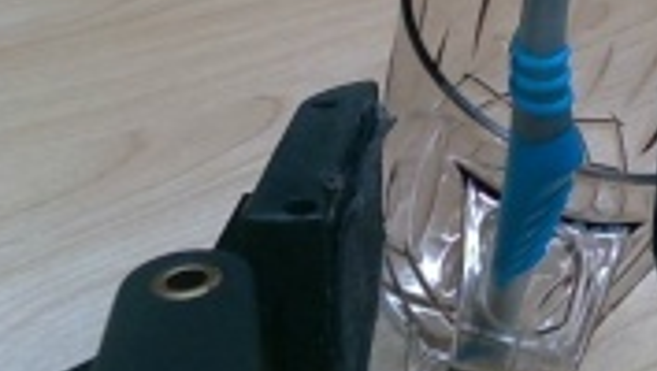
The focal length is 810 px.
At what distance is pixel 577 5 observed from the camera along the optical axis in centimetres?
19.0

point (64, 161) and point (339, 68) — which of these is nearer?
point (64, 161)

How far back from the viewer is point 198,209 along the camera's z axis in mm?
235

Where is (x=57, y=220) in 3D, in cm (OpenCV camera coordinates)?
(-7.2, 0.9, 23.1)

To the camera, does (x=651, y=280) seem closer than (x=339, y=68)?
Yes

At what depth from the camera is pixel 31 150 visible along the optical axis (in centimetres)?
24.2

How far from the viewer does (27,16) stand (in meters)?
0.27

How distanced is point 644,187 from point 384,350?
10.9cm

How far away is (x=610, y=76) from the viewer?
0.20m

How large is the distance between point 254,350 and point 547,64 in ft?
0.19

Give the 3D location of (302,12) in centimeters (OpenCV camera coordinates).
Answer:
(-0.8, -6.0, 27.8)

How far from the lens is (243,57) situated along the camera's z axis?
0.872 feet

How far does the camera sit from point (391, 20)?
10.99 inches

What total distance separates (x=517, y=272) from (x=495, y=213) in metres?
0.01

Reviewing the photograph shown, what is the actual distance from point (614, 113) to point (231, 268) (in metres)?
0.16

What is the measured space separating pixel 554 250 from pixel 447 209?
0.03 m

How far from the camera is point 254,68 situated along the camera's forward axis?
10.38 inches

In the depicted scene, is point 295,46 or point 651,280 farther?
point 295,46

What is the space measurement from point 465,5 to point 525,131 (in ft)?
0.26

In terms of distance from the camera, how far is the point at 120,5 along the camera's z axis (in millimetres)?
274

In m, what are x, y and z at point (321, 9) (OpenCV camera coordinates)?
(-0.002, -0.061, 0.279)
